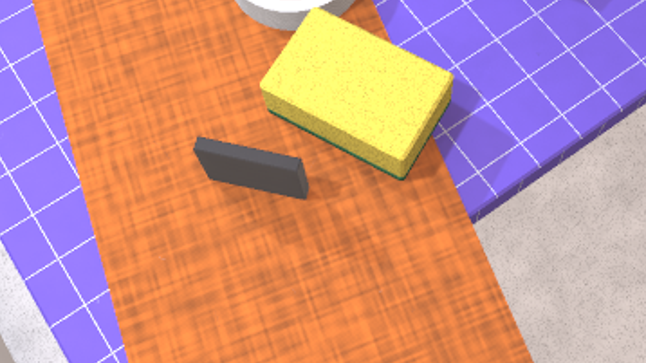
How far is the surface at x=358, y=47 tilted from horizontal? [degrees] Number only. 0
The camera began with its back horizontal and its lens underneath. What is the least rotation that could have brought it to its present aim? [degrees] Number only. 21
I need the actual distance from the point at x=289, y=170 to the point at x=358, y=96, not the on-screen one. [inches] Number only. 2.6
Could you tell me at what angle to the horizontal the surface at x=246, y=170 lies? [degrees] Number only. 90
